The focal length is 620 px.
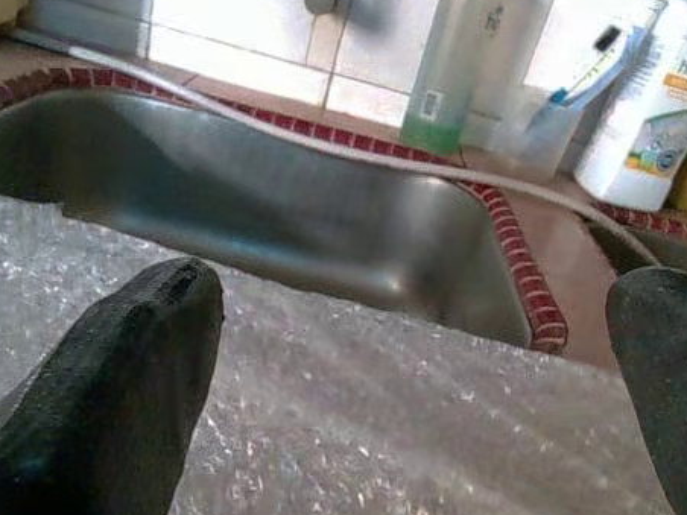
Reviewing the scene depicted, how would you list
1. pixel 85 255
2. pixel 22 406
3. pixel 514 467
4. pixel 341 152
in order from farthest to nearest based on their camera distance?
1. pixel 341 152
2. pixel 85 255
3. pixel 514 467
4. pixel 22 406

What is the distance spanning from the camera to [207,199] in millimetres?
585

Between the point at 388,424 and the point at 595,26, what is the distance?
20.19 inches

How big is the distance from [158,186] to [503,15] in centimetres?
36.4

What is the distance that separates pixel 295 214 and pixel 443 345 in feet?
1.142

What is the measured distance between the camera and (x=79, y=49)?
550 millimetres

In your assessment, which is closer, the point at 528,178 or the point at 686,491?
the point at 686,491

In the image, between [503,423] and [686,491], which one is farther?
[503,423]

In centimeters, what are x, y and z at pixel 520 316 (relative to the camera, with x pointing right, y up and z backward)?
(10.9, -3.6, -37.7)

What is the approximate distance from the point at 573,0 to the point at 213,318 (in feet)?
1.905

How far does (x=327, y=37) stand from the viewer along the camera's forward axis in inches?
23.46

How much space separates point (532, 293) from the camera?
0.382 meters

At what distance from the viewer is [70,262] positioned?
23.6 centimetres

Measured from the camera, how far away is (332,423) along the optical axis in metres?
0.199

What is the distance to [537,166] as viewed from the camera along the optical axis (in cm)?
57.2

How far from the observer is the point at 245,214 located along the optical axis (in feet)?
1.935

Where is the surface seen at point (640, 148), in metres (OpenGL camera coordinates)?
(0.271, 0.100, -0.549)

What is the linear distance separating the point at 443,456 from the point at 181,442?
0.428 ft

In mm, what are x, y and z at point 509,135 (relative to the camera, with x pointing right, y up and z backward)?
(156, 115, -568)

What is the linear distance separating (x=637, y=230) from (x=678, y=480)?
0.544 metres

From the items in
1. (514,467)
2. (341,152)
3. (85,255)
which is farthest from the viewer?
(341,152)

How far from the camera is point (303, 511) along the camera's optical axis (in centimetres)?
17.2
